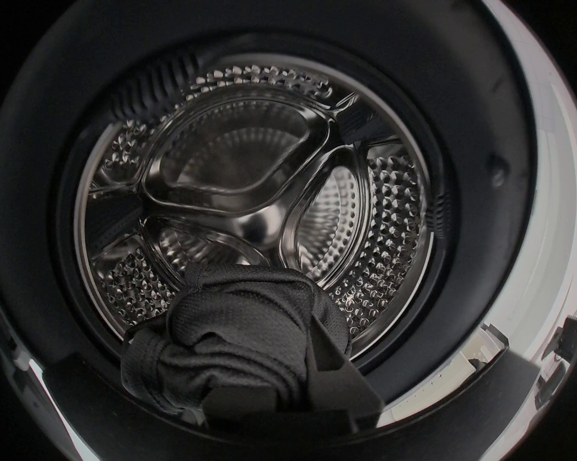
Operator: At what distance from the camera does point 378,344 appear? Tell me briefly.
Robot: It's roughly 14.5 cm from the lens.
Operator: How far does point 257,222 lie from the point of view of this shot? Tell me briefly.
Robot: Maybe 27.8 cm.
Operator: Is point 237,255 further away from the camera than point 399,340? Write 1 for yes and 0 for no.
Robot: 1
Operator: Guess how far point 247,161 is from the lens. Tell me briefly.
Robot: Approximately 26.6 cm.
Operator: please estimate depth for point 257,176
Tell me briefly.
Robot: 26.7 cm.
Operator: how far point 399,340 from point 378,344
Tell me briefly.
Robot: About 2.7 cm, straight-line.
